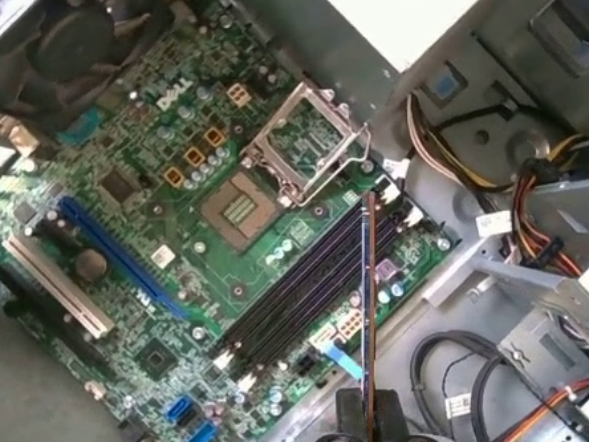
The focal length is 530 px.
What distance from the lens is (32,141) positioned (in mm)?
333

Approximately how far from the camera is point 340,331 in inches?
13.27

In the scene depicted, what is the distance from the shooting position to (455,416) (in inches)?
13.63

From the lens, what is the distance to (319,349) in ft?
1.119

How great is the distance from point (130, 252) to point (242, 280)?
7.6 centimetres

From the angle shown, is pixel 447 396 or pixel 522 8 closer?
pixel 522 8

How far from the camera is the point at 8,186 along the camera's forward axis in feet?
1.179

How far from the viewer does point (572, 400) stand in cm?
29.2

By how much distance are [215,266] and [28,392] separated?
133mm

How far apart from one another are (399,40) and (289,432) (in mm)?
269

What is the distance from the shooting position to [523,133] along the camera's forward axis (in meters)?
0.348

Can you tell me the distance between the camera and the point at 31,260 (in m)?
0.344

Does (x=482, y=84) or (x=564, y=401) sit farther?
(x=482, y=84)

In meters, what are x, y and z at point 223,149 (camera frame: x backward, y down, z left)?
(-0.343, -0.046, 0.045)

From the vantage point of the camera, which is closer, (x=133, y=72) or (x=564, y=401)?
(x=564, y=401)

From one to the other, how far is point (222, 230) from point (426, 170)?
142mm

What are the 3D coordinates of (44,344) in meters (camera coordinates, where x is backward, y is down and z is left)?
(-0.358, 0.083, 0.167)

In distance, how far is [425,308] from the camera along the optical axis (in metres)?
0.357

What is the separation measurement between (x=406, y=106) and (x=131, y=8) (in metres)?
0.168

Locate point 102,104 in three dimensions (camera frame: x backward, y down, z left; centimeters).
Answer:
(-35.3, -7.6, 12.4)

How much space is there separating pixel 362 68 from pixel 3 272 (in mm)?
265
